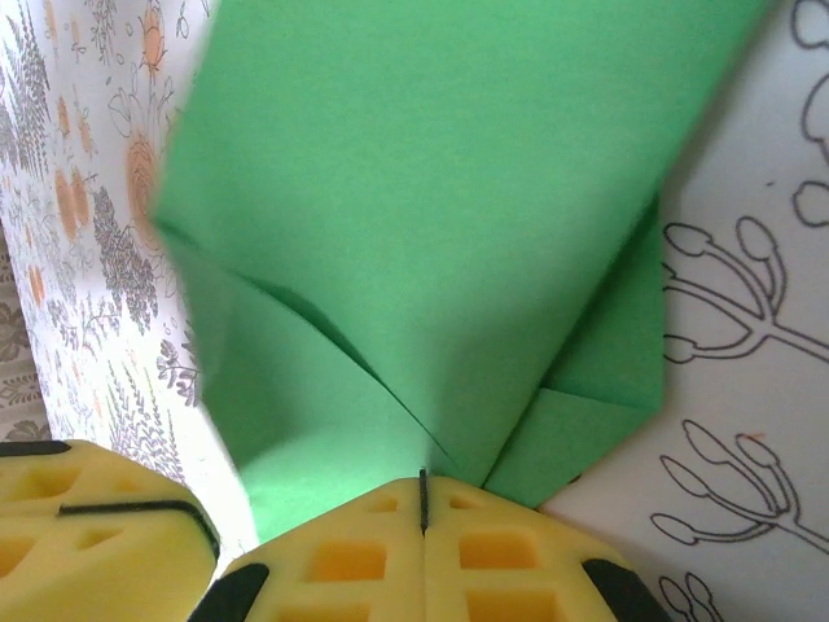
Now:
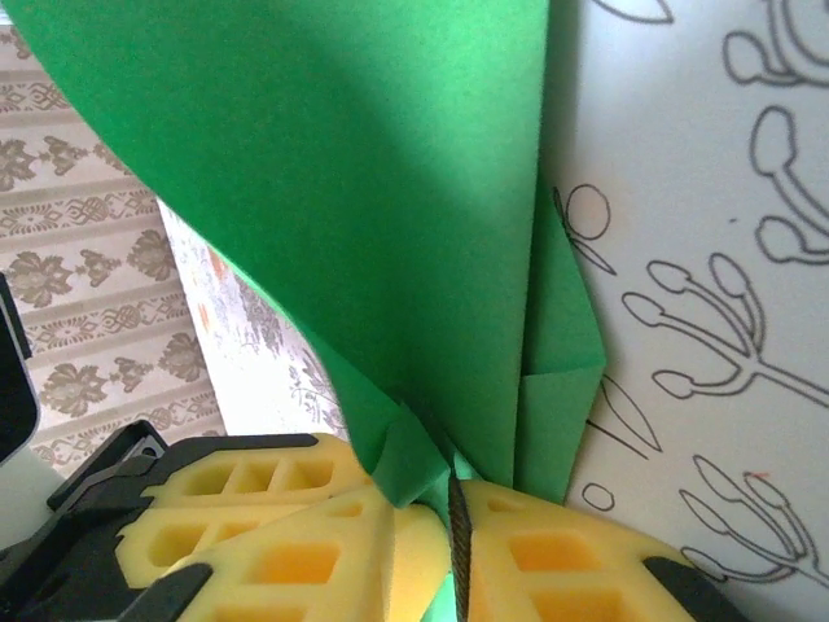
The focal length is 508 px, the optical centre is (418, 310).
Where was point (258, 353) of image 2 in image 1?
[117, 326]
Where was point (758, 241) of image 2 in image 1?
[793, 205]
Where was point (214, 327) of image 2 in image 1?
[51, 297]
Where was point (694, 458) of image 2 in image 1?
[684, 423]
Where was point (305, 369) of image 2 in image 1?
[185, 344]
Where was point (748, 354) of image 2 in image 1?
[762, 317]
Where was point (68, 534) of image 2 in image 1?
out of view
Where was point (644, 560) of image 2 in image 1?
on the gripper
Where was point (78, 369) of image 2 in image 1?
out of view
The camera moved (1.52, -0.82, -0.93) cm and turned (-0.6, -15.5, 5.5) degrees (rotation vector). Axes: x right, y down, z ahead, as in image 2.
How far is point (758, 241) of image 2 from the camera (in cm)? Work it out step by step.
In image 1: (793, 205)
Lens distortion: small
Without the rotation = (793, 205) rotated by (0.6, 15.5, -5.5) degrees = (1050, 113)
Parallax in x = 1050 - 758 = 292 px
Pixels from centre = 1050 - 418 = 632 px
Depth = (focal length * move right - pixels from centre * move ahead) / parallax = (508 * 1.52 - 632 * (-0.93)) / 292 = (772.16 - (-587.76)) / 292 = 1359.92 / 292 = 4.7 cm
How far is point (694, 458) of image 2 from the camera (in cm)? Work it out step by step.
In image 1: (684, 423)
Lens distortion: small
Without the rotation = (684, 423) rotated by (0.6, 15.5, -5.5) degrees = (906, 402)
Parallax in x = 906 - 694 = 212 px
Pixels from centre = 906 - 418 = 488 px
Depth = (focal length * move right - pixels from centre * move ahead) / parallax = (508 * 1.52 - 488 * (-0.93)) / 212 = (772.16 - (-453.84)) / 212 = 1226 / 212 = 5.8 cm
